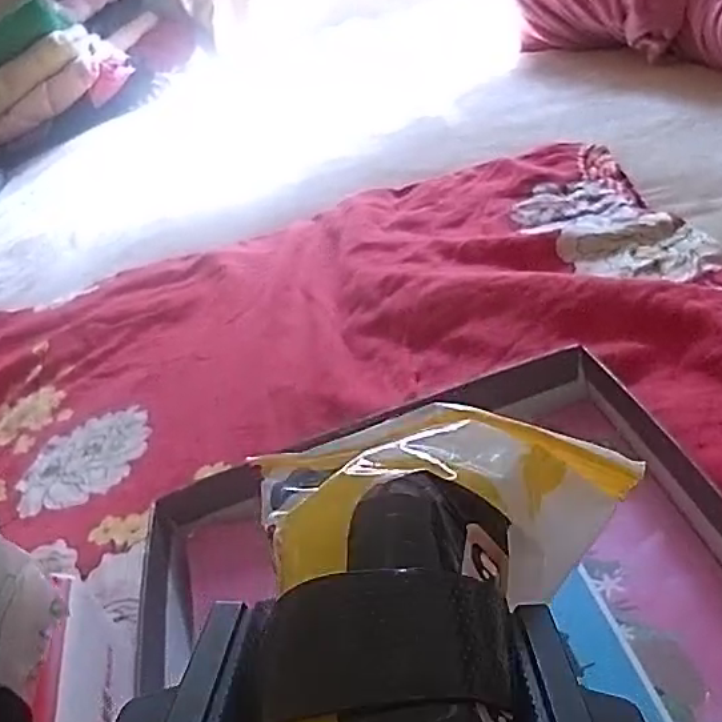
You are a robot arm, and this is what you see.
The longest measurement of the black strap at column 355, row 640 is around 3.2cm.
